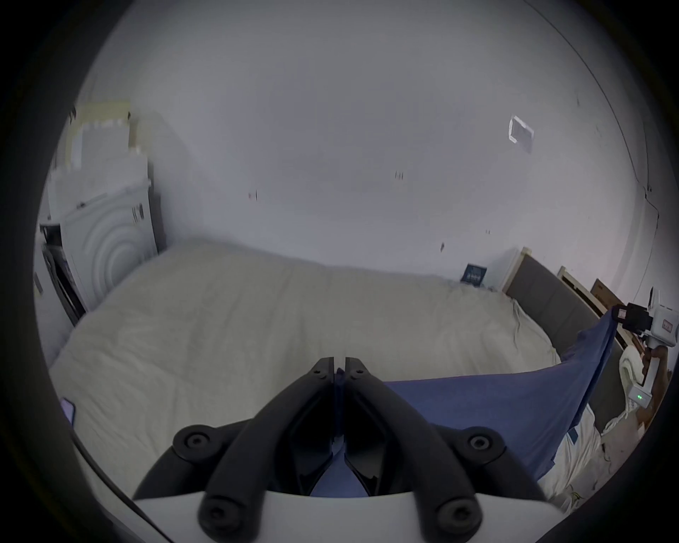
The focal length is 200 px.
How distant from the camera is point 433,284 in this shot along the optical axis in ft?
3.141

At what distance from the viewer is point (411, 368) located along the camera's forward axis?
0.505 m

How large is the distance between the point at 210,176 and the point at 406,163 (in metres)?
0.932

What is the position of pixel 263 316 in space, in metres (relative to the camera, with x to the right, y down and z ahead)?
(-0.234, 0.138, 0.579)

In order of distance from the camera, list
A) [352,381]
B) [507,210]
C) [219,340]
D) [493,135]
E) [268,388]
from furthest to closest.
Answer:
[507,210], [493,135], [219,340], [268,388], [352,381]

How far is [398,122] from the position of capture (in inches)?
26.82

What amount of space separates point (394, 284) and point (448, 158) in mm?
662

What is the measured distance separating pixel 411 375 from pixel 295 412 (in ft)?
1.739

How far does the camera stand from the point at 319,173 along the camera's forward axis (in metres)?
0.803

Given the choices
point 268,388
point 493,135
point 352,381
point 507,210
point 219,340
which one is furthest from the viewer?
point 507,210

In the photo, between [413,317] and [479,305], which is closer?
[413,317]

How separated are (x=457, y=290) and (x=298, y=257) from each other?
848 millimetres

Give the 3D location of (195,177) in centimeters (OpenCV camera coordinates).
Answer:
(-73.6, -47.9, 77.3)

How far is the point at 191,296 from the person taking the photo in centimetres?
56.0

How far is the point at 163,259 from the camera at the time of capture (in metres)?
0.684

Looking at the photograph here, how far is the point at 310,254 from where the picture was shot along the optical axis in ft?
3.270

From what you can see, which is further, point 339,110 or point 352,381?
point 339,110

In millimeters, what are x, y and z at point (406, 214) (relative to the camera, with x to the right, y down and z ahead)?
(314, -277, 897)

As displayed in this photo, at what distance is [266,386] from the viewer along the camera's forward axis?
39.2cm

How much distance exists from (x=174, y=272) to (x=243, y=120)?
0.719m

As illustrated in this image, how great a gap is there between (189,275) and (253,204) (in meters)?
0.438

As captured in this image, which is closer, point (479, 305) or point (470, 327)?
point (470, 327)

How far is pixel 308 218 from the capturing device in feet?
2.970
